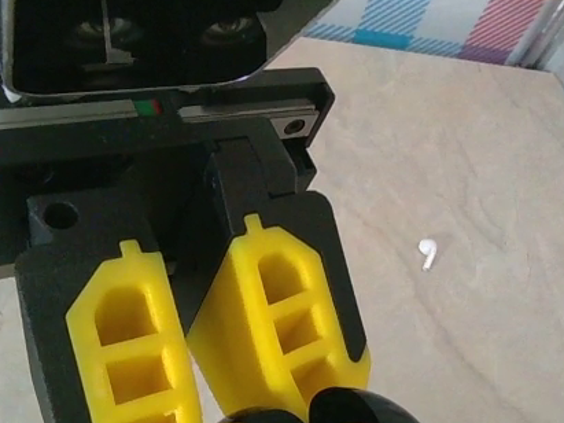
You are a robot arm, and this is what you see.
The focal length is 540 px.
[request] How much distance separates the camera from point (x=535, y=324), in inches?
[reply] 18.8 in.
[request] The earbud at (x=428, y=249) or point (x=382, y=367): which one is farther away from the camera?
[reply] The earbud at (x=428, y=249).
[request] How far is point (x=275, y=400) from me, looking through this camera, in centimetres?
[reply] 10.6 cm.
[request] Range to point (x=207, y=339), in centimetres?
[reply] 13.0 cm.
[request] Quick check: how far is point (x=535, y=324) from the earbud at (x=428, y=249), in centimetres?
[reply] 11.6 cm.
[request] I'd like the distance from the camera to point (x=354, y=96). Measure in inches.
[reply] 24.8 in.
